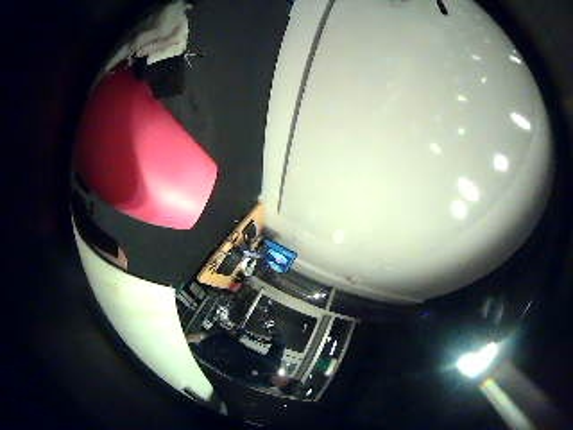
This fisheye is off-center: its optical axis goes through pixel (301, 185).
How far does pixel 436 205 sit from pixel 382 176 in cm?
38.3

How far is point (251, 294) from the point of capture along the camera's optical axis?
5.949ft

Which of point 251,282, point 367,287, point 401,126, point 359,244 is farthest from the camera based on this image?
point 251,282

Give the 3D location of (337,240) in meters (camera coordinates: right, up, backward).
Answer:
(0.186, -0.454, -1.004)

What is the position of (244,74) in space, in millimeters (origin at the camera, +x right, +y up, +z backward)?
(-243, 379, -360)

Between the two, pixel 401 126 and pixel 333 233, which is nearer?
pixel 401 126

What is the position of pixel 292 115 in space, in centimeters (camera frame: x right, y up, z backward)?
(-10.0, 32.1, -60.8)

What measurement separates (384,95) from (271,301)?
10.326 feet

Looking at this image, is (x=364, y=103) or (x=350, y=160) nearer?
(x=364, y=103)

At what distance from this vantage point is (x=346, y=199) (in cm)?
76.7

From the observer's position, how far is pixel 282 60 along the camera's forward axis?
461 mm

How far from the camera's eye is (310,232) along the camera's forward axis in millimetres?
1048

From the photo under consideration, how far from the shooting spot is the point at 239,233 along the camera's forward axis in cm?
87.8

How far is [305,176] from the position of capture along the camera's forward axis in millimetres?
780

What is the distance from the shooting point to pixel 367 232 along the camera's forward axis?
0.851 metres

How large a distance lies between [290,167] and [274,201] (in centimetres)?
34.8

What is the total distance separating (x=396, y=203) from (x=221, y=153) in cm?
86.4

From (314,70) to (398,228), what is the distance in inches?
38.11

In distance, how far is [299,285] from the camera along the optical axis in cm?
205.2

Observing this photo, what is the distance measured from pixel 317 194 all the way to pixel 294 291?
2.275 meters

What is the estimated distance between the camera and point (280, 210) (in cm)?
103.2

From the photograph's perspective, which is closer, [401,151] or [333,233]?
[401,151]

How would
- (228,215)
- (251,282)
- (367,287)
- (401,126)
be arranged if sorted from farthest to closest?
(251,282), (367,287), (228,215), (401,126)
